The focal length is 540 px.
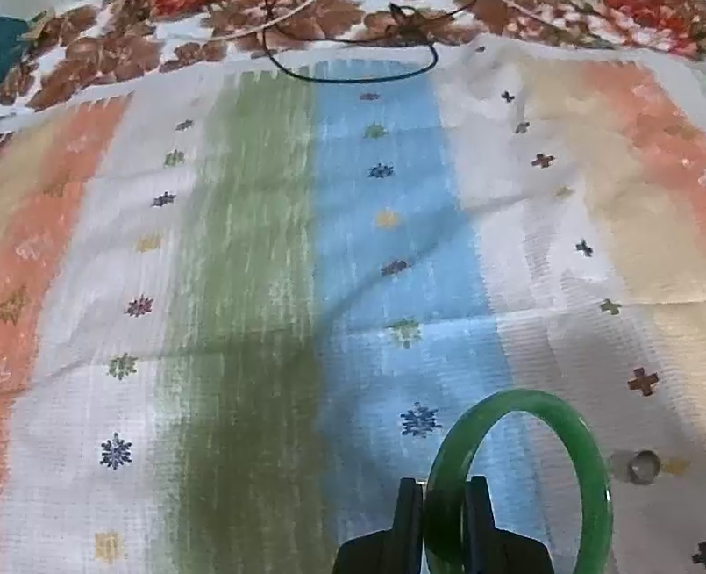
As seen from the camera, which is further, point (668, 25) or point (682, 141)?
point (668, 25)

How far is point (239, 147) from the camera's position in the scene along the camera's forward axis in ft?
1.602

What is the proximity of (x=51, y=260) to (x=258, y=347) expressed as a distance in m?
0.226

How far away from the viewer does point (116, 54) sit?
2.153 feet

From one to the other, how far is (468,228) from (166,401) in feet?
0.793

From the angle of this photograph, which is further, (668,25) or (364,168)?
(668,25)

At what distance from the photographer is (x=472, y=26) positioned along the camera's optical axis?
636mm

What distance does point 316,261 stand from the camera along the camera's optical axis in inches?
15.18

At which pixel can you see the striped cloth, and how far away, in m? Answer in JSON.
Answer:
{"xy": [257, 278], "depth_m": 0.379}

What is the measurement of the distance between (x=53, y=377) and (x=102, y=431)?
2.63 inches

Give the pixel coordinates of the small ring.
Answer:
(643, 467)

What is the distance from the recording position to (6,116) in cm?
62.0

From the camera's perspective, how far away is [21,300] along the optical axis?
389mm

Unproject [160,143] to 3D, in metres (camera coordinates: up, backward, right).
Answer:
(0.147, -0.508, -0.195)

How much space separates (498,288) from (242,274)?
0.179 meters

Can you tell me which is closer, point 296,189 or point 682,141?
point 296,189

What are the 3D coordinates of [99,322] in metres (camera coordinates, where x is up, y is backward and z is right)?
(-0.020, -0.364, -0.186)

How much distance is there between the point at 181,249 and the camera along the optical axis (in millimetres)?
405

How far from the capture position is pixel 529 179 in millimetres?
430
